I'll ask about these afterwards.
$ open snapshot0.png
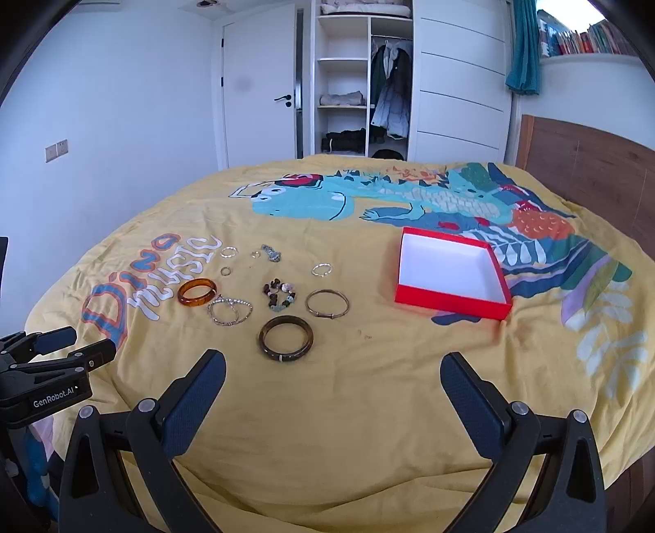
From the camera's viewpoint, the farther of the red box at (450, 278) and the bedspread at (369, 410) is the red box.
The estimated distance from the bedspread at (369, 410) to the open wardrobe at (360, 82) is 88.1 inches.
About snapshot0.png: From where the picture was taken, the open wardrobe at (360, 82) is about 63.4 inches away.
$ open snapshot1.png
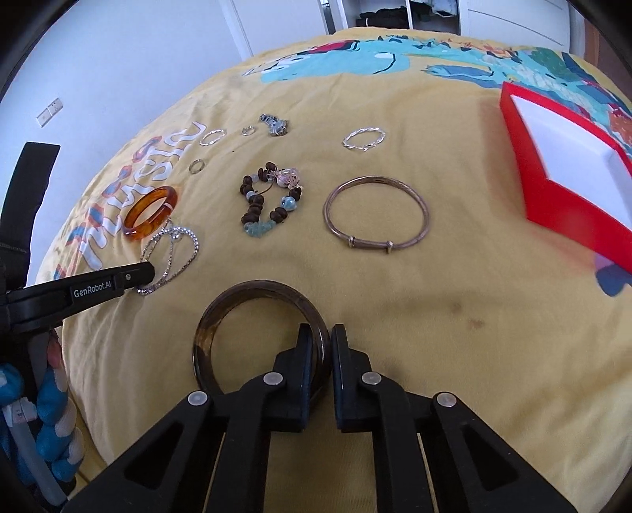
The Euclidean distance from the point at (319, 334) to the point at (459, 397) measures 2.8 inches.
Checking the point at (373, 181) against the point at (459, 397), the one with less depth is the point at (459, 397).
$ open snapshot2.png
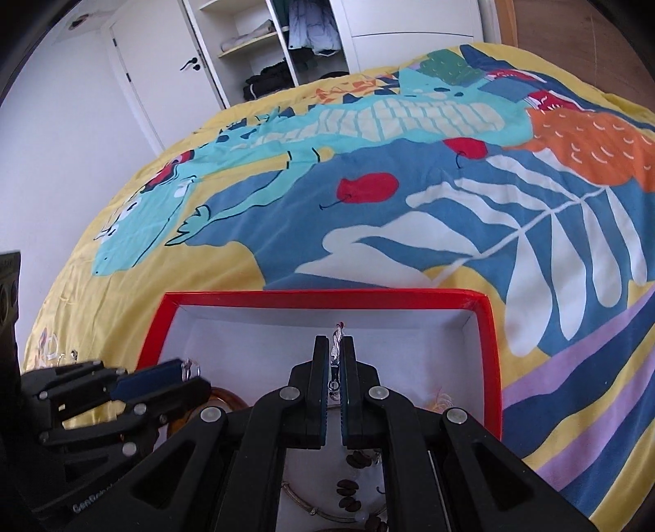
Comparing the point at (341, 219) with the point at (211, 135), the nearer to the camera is the point at (341, 219).
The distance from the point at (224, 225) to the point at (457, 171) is 9.8 inches.
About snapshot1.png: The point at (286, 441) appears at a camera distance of 3.6 inches.
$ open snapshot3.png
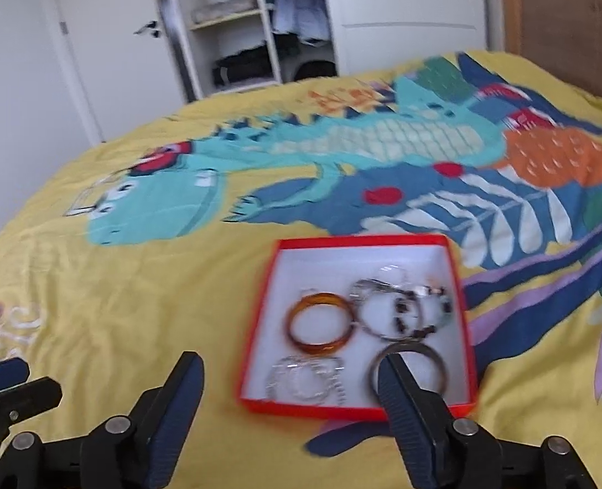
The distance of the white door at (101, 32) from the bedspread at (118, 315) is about 84.5 inches.
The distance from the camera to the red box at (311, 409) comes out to 10.0 inches.
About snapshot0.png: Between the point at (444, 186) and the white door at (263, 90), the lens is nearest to the point at (444, 186).
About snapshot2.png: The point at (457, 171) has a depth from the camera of 8.3 inches.
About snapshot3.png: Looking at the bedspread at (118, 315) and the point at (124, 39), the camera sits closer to the bedspread at (118, 315).
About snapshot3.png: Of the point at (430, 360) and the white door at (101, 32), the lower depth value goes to the point at (430, 360).
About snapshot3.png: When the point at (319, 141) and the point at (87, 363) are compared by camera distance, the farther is the point at (319, 141).
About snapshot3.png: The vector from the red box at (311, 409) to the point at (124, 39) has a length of 88.2 inches.
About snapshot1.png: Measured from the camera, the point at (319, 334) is 4.3 inches away.
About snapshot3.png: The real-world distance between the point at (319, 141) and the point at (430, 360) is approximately 20.9 inches.
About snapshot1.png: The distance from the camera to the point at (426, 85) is 9.2 inches.
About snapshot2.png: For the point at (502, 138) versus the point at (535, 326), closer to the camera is the point at (535, 326).
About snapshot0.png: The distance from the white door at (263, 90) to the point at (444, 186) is 72.0 inches.
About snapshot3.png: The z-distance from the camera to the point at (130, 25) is 60.9 inches.
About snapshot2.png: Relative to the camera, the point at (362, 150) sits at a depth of 11.0 inches.
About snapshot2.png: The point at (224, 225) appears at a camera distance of 9.9 inches.
